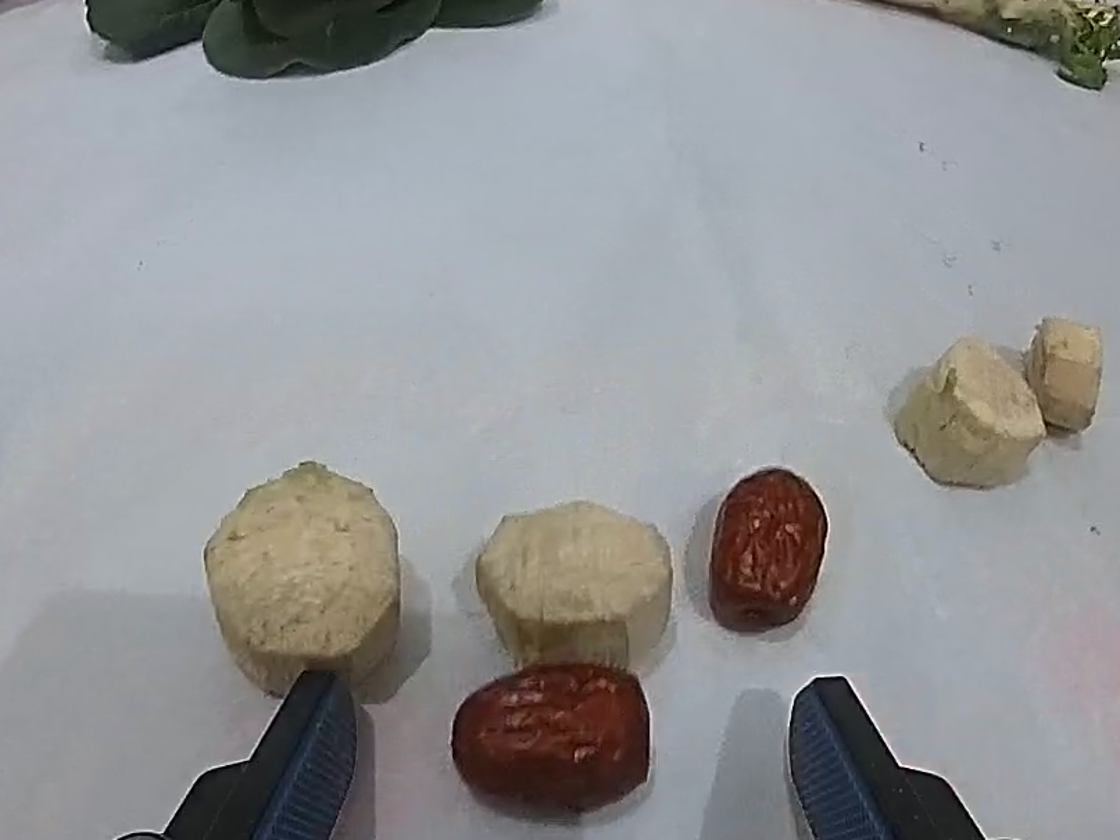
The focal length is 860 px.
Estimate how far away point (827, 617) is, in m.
0.14
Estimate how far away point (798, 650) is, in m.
0.14
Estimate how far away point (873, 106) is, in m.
0.26
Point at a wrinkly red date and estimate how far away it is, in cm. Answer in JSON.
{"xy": [553, 737], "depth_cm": 11.0}
